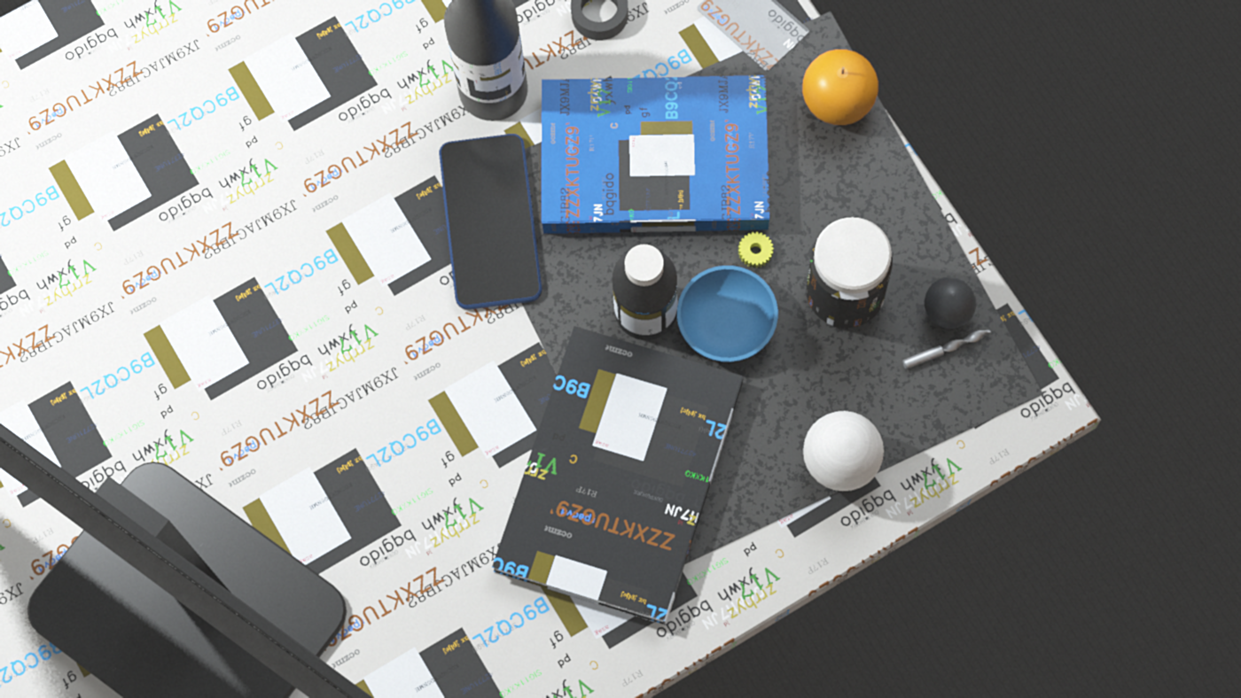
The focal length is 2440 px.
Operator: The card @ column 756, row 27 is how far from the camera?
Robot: Approx. 211 cm
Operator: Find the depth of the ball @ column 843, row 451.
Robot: Approx. 193 cm
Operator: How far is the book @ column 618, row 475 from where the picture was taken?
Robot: Approx. 197 cm
